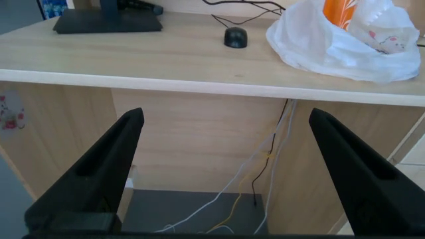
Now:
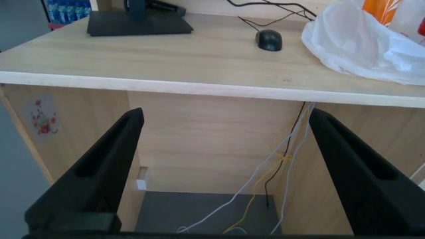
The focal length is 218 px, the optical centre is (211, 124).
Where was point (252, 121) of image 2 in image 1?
[235, 120]
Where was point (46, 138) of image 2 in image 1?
[12, 133]
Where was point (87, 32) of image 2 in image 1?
[54, 29]
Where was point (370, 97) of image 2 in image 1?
[321, 93]
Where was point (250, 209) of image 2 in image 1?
[236, 208]
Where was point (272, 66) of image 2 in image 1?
[230, 63]
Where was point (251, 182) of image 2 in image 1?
[237, 180]
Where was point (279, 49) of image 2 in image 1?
[244, 46]
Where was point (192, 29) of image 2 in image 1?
[161, 27]
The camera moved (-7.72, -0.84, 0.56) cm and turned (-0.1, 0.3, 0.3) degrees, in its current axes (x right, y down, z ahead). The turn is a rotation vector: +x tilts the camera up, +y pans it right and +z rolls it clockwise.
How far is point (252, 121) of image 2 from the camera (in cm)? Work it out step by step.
Match in image 1: (235, 120)
Lens distortion: small
Without the rotation = (235, 120) rotated by (0.1, -0.3, -0.3) degrees = (234, 119)
Parallax in x = 234 - 252 = -18 px
Pixels from centre = 234 - 211 = 23 px
Depth = (focal length * move right - pixels from centre * move ahead) / parallax = (218 * (-7.72) - 23 * 0.56) / (-18) = (-1682.96 - 12.88) / (-18) = -1695.84 / (-18) = 94.2 cm
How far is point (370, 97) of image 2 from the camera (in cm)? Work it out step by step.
Match in image 1: (321, 93)
Lens distortion: small
Without the rotation = (321, 93) rotated by (0.1, -0.3, -0.3) degrees = (319, 92)
Parallax in x = 319 - 370 = -51 px
Pixels from centre = 319 - 211 = 108 px
Depth = (focal length * move right - pixels from centre * move ahead) / parallax = (218 * (-7.72) - 108 * 0.56) / (-51) = (-1682.96 - 60.48) / (-51) = -1743.44 / (-51) = 34.2 cm
